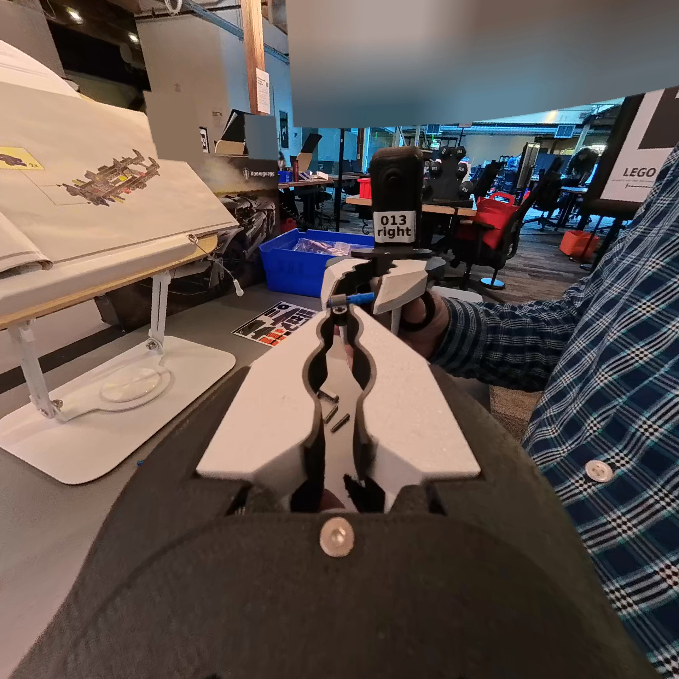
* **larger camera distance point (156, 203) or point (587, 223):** point (587, 223)
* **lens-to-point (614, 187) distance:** 46.2 cm
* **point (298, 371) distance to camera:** 9.2 cm
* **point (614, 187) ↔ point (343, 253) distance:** 50.9 cm
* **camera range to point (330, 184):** 387.6 cm
